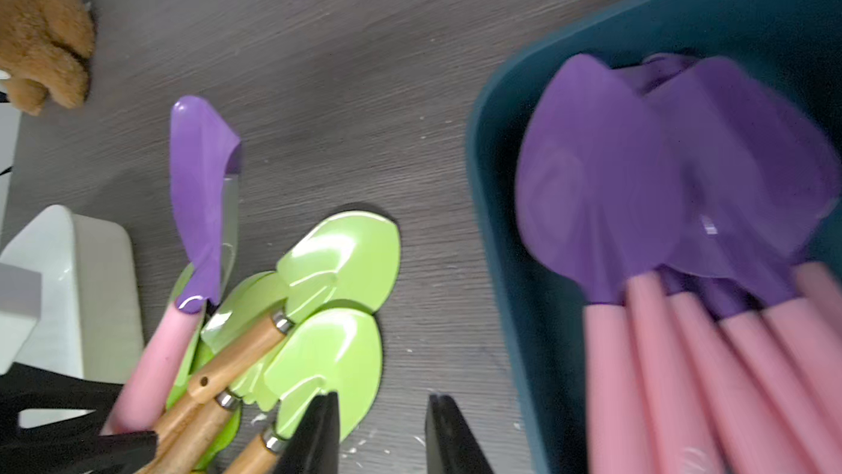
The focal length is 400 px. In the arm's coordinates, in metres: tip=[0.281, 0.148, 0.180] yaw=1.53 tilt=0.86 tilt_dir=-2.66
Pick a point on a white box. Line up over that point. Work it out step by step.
White box: pixel (97, 269)
Spot straight below the gripper: (506, 358)
Error right in the picture ≈ -0.371 m
Error up in the picture ≈ 0.046 m
Picture right, in the arm's axes = (cos(yaw), sin(yaw)) = (cos(1.53), sin(1.53)) = (0.041, 0.999)
Picture up, in the arm's axes = (-sin(yaw), cos(yaw)) = (-0.999, 0.041)
Move = error right × picture right + error up × picture up = -0.371 × (0.041, 0.999) + 0.046 × (-0.999, 0.041) = (-0.061, -0.369) m
Goal = tip + move = (0.281, 0.148) + (-0.061, -0.369) = (0.220, -0.221) m
Distance to move = √((-0.061)² + (-0.369)²) = 0.374 m
Lined up before moving (within 0.02 m)? 0.374 ≥ 0.02, so no
